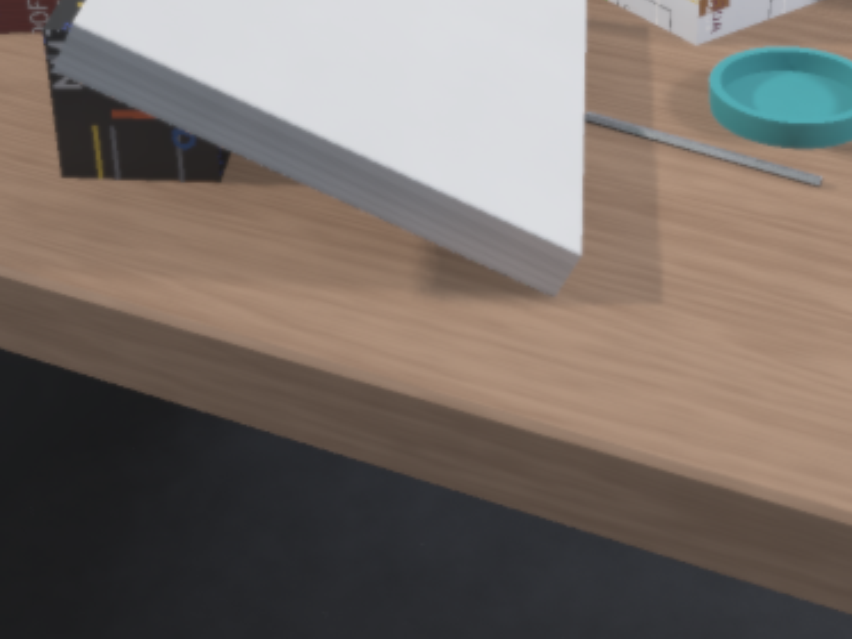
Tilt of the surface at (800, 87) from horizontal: 0 deg
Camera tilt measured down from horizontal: 35 deg
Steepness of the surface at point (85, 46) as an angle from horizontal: 90 deg
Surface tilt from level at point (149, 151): 90 deg
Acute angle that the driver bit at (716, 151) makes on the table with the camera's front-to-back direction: 57 deg
